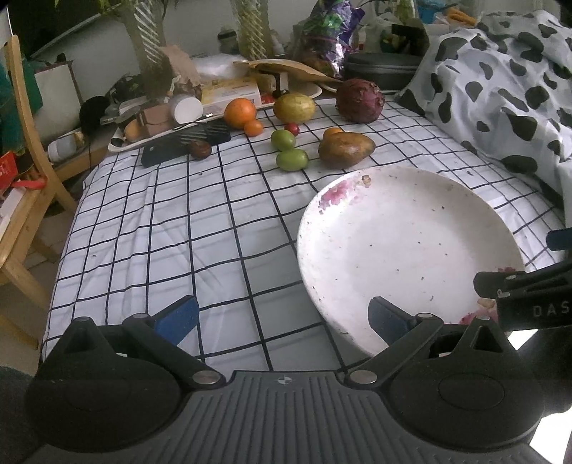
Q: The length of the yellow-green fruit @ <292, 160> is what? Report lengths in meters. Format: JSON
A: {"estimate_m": 0.037}
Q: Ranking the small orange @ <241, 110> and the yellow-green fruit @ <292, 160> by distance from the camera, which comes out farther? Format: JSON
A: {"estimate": "small orange"}
